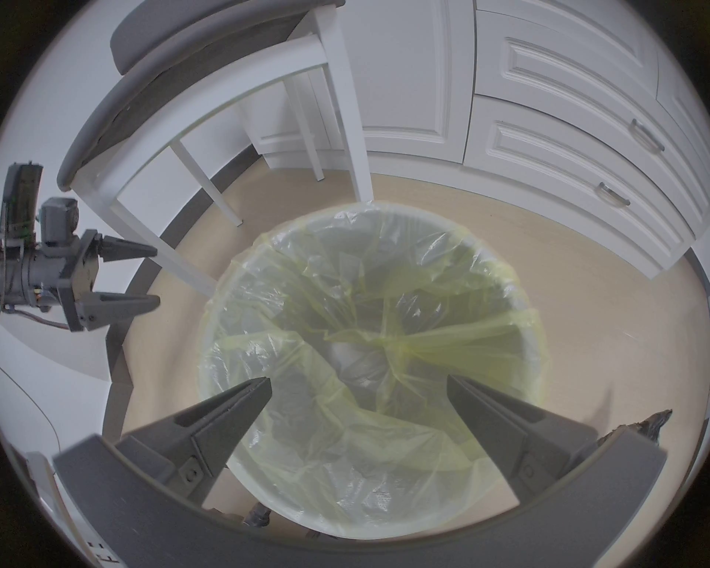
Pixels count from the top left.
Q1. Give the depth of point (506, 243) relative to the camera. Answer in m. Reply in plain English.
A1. Looking through the camera, point (506, 243) is about 0.370 meters away.

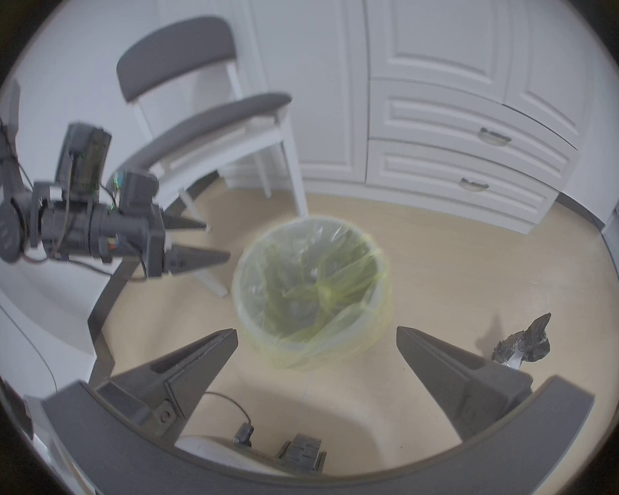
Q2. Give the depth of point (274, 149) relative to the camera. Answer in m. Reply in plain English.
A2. Looking through the camera, point (274, 149) is about 0.650 meters away.

